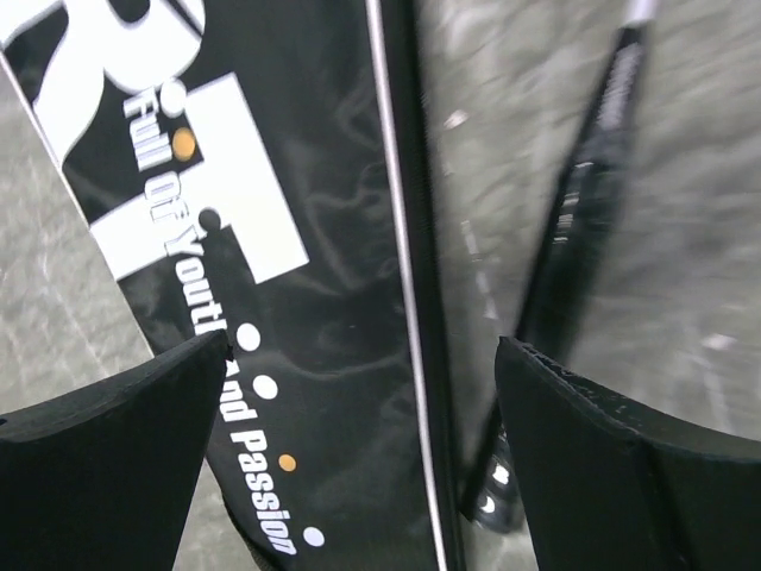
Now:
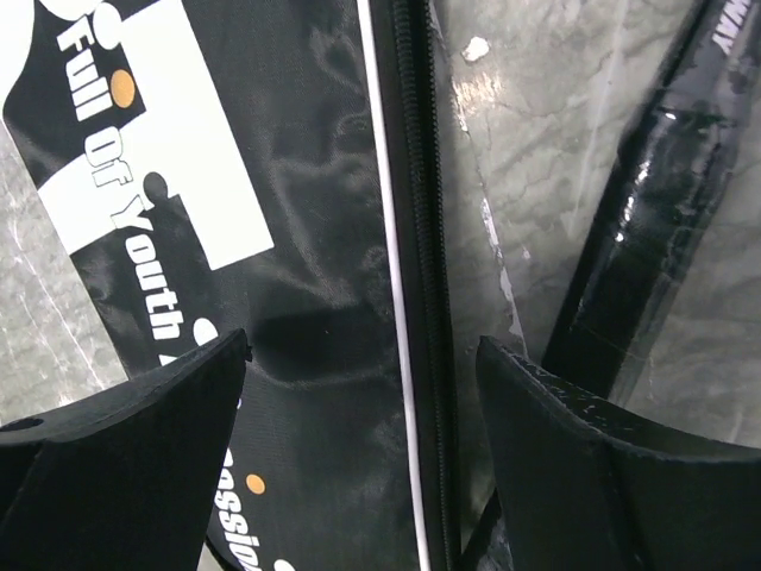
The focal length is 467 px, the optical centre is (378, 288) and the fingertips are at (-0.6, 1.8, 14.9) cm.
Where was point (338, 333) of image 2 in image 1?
[360, 328]
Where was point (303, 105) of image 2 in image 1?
[335, 156]
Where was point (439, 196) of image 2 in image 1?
[434, 220]
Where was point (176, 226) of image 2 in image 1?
[226, 250]
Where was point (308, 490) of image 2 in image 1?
[334, 463]
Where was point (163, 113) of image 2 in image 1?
[220, 163]
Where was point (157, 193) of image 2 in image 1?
[211, 224]
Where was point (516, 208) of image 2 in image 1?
[487, 227]
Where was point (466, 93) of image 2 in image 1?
[450, 148]
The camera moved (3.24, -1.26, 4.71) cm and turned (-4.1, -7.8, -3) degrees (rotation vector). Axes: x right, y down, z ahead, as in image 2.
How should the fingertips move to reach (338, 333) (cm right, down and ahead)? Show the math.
In image 1: (360, 328)
Lens distortion: small
Without the rotation = (360, 328) rotated by (4.1, 7.8, 3) degrees = (422, 295)
Shift in x = 422 − 338 = 84 px
Pixels from centre = 422 − 378 = 44 px
Depth = (focal length × move right − pixels from centre × move ahead) / shift = (467 × 3.24 − 44 × 4.71) / 84 = (1513.08 − 207.24) / 84 = 1305.84 / 84 = 15.5 cm
Right of the camera = (x − centre x) × depth / focal length = (338 − 378) × 15.5 / 467 = -1.3 cm
Down from the camera = (y − centre y) × depth / focal length = (333 − 288) × 15.5 / 467 = 1.5 cm
Offset = (right, down, depth) − fingertips = (-1.3, 1.5, 15.5) − (-0.6, 1.8, 14.9) = (-0.7, -0.3, 0.6) cm
Is that point where the fingertips would close? maybe
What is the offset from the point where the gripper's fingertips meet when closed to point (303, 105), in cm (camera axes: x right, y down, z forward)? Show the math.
In image 1: (335, 156)
Lens distortion: small
Without the rotation = (335, 156) rotated by (4.1, 7.8, 3) degrees = (406, 119)
Shift in x = 406 − 303 = 103 px
Pixels from centre = 406 − 378 = 28 px
Depth = (focal length × move right − pixels from centre × move ahead) / shift = (467 × 3.24 − 28 × 4.71) / 103 = (1513.08 − 131.88) / 103 = 1381.2 / 103 = 13.4 cm
Right of the camera = (x − centre x) × depth / focal length = (303 − 378) × 13.4 / 467 = -2.2 cm
Down from the camera = (y − centre y) × depth / focal length = (105 − 288) × 13.4 / 467 = -5.3 cm
Offset = (right, down, depth) − fingertips = (-2.2, -5.3, 13.4) − (-0.6, 1.8, 14.9) = (-1.6, -7.1, -1.5) cm
Is that point where the fingertips would close? no
